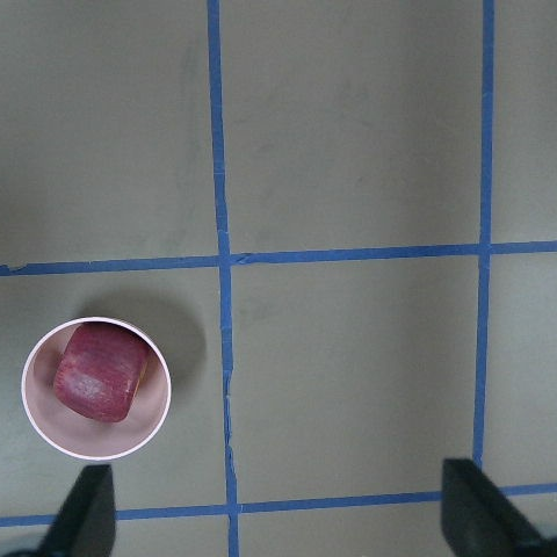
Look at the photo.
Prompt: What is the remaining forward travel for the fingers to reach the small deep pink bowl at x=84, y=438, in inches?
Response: 11.2 inches.

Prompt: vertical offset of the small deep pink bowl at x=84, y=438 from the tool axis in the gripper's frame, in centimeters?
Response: 10.6 centimeters down.

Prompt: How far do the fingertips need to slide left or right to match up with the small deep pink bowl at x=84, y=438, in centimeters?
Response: 14.1 centimeters to the left.

